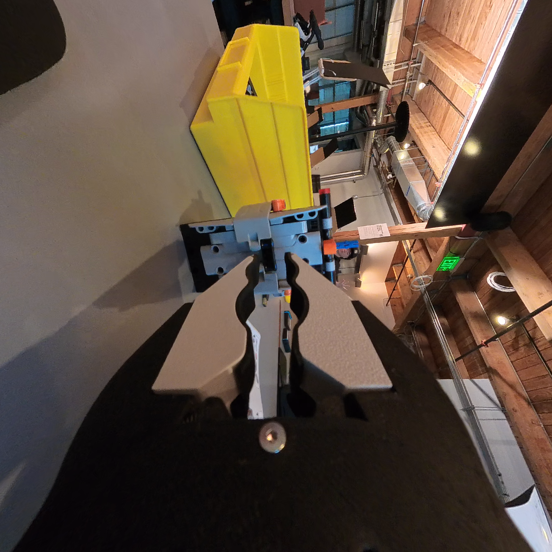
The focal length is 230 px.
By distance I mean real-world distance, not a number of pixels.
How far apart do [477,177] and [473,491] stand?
12.021 feet

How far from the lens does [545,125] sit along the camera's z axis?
2207 millimetres

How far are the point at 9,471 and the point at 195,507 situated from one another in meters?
0.080

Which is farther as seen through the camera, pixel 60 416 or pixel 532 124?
pixel 532 124

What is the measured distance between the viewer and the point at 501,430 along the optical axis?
329.2cm

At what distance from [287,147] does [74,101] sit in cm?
14.5

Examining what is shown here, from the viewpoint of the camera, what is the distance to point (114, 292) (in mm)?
116

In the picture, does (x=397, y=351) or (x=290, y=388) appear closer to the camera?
(x=397, y=351)

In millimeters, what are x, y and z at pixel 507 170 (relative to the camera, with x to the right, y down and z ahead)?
(2584, -1177, 2581)

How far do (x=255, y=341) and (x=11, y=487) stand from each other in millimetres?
272

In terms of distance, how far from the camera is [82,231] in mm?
103

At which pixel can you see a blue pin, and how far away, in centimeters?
(268,255), 15.9 centimeters

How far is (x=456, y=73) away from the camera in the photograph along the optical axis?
11.326 feet

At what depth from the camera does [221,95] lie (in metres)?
0.179

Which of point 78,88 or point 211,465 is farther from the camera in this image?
point 78,88

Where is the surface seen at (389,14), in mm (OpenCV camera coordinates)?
(2226, -5107, 4523)

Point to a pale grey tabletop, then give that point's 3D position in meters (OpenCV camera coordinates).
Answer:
(104, 179), at (-0.086, -0.049, 0.116)

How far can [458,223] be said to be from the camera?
10.628ft

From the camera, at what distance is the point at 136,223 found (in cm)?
13.4
